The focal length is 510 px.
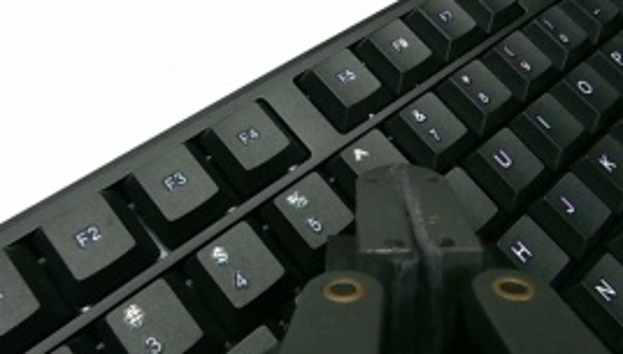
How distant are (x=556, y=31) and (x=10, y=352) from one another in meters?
0.15

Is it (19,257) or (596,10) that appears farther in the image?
(596,10)

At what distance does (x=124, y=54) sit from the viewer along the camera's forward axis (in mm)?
148

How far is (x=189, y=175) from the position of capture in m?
0.11

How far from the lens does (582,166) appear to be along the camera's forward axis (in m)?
0.12

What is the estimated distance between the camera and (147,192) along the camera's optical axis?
0.11 metres

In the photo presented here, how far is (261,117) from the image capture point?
117 millimetres

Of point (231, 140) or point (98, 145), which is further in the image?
point (98, 145)

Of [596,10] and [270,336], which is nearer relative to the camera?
[270,336]

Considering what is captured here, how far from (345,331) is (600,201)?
0.09 metres

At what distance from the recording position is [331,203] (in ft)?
0.36

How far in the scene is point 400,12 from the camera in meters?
0.14

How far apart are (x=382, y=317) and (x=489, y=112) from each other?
0.267ft

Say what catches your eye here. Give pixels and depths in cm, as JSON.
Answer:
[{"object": "keys", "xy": [610, 103], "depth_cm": 13.2}]

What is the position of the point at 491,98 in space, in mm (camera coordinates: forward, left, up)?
(127, -47, 20)

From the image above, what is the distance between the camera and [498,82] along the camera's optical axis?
130 millimetres

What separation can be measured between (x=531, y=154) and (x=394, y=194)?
52mm

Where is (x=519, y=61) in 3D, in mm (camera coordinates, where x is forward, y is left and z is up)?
(134, -57, 32)
